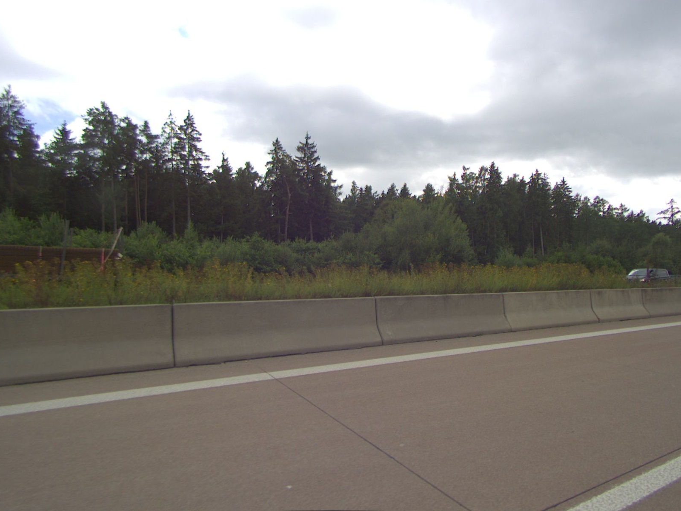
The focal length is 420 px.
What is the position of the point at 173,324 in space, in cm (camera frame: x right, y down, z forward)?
(-235, 93, 584)

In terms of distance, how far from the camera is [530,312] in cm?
993

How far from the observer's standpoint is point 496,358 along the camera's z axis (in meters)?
6.31

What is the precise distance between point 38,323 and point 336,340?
4.15 metres

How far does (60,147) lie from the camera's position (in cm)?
6329

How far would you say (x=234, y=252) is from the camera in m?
43.0

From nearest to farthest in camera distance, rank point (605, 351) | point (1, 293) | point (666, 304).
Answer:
point (1, 293) < point (605, 351) < point (666, 304)

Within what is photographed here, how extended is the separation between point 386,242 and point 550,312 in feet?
160

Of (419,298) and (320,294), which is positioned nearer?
(320,294)

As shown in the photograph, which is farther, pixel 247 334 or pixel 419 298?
pixel 419 298

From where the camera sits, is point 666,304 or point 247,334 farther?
point 666,304

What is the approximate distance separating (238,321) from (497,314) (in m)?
5.82

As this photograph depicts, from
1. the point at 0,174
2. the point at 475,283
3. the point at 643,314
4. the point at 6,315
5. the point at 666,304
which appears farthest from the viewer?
the point at 0,174

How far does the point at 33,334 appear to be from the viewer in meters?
5.01

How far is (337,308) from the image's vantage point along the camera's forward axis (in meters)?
7.24

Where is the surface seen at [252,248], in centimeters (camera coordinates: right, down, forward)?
(-1013, -72, 4789)

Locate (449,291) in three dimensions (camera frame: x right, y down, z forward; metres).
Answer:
(2.29, 0.72, 8.82)

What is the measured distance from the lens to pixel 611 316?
37.9ft

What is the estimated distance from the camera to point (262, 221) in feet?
253

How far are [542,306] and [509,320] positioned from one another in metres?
1.44

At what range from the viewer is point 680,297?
1419 centimetres

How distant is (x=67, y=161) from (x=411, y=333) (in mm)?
72990

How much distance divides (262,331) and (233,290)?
3.24 ft
